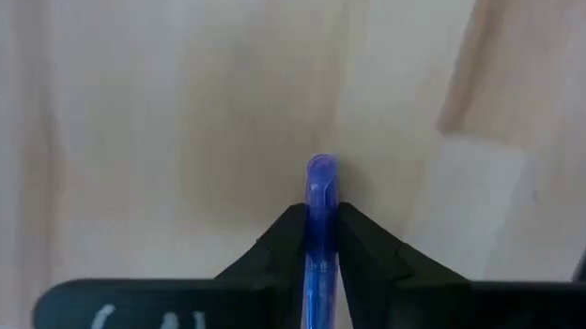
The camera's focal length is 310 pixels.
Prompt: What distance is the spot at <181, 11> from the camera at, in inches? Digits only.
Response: 3.2

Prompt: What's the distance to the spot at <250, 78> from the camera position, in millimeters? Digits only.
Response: 88

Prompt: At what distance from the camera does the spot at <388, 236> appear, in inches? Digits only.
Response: 3.1

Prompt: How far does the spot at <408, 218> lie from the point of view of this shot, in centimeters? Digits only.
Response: 10.5

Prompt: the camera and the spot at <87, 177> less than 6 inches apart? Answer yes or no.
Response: yes

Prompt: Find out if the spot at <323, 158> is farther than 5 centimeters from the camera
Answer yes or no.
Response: yes

